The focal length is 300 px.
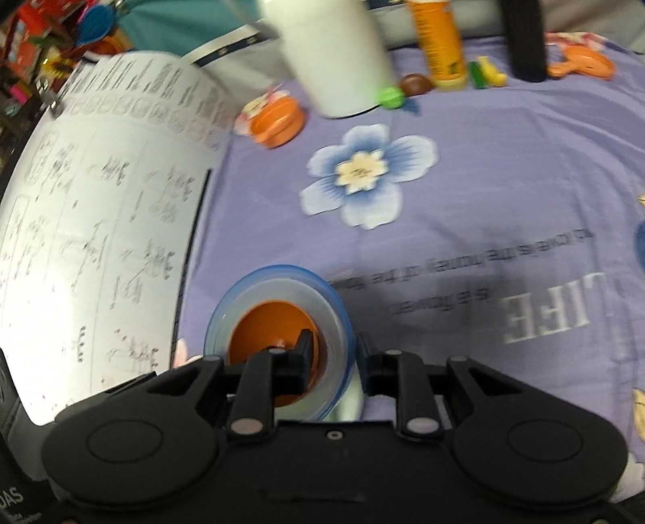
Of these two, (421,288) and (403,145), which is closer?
(421,288)

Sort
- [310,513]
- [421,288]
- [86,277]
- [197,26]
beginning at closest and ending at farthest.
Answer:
1. [310,513]
2. [421,288]
3. [86,277]
4. [197,26]

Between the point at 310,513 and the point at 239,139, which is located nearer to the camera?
the point at 310,513

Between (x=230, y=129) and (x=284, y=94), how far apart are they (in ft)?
0.45

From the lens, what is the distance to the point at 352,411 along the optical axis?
0.729ft

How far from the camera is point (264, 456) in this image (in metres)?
0.05

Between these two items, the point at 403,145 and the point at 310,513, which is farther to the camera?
the point at 403,145

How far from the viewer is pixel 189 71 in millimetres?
468

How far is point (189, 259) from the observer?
0.45 m

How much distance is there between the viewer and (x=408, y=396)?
69 millimetres

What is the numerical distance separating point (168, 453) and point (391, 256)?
0.858 feet

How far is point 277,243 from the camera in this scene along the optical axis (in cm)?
35.8

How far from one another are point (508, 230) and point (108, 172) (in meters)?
0.56

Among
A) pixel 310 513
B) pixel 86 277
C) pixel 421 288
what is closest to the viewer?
pixel 310 513

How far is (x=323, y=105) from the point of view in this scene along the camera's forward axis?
414mm

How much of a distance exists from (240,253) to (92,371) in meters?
0.30

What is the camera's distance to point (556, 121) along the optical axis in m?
0.26

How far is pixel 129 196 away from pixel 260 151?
9.20 inches

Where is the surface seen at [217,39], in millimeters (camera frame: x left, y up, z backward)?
(242, 472, -455)

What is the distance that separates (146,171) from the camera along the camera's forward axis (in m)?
0.41

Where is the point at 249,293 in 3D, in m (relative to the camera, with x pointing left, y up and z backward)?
(0.052, -0.017, -0.180)

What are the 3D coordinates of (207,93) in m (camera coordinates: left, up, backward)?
(0.260, 0.358, -0.508)

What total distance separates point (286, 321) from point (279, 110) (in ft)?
1.43
